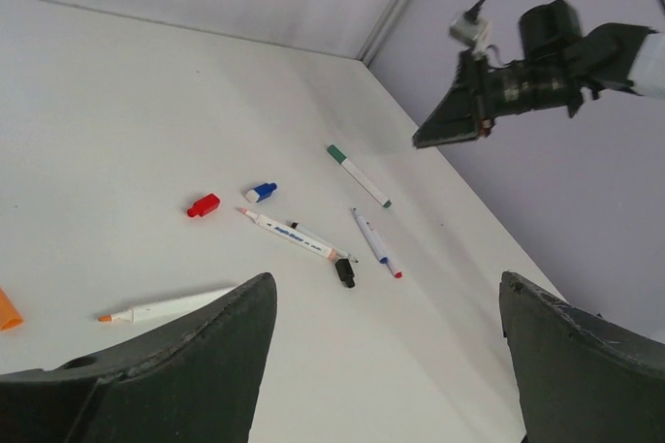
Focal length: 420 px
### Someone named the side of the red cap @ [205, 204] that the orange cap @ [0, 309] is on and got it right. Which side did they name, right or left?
left

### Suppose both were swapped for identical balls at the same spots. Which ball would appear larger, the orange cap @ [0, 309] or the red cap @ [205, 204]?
the orange cap

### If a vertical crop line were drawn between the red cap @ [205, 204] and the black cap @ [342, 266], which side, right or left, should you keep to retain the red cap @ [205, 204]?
left

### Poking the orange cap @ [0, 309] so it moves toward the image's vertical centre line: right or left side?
left

